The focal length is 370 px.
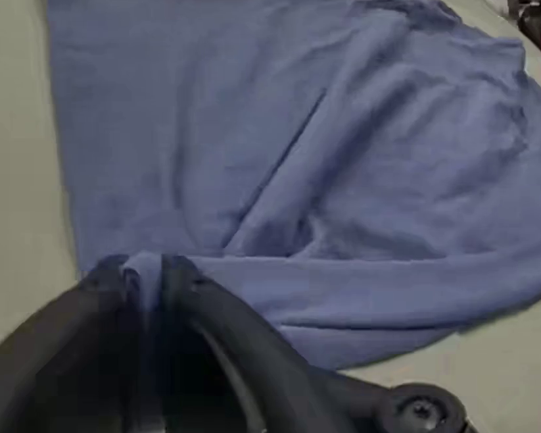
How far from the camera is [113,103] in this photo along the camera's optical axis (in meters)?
0.193

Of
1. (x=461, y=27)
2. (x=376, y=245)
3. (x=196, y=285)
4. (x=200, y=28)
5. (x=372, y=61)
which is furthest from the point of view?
(x=461, y=27)

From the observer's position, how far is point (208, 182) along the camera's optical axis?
0.594 feet

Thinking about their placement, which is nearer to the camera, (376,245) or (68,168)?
(68,168)

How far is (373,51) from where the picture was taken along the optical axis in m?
0.308

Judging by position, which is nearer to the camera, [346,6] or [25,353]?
[25,353]

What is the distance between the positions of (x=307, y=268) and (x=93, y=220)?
9.4 centimetres

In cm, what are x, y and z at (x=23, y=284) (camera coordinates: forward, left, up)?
(12.3, 9.0, -3.2)

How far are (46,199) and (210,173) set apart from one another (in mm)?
80

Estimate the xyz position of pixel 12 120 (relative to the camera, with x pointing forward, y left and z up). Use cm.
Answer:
(16.0, 13.6, 4.6)

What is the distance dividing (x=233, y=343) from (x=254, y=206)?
0.336 feet

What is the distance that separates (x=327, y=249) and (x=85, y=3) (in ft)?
0.850

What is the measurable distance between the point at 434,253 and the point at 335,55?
0.588 ft

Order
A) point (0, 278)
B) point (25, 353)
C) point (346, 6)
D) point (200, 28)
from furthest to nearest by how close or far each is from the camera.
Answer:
point (346, 6) → point (200, 28) → point (0, 278) → point (25, 353)

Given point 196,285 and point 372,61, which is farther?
point 372,61

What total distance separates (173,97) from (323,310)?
14.5 centimetres

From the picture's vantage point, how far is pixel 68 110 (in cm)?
17.9

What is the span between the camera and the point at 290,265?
0.527 feet

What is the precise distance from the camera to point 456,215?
8.49 inches

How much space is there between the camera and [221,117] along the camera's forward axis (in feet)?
0.694

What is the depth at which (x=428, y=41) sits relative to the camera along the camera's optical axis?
405 millimetres

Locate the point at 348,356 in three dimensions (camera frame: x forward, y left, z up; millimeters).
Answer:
(159, -36, -60)

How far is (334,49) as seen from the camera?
298 mm
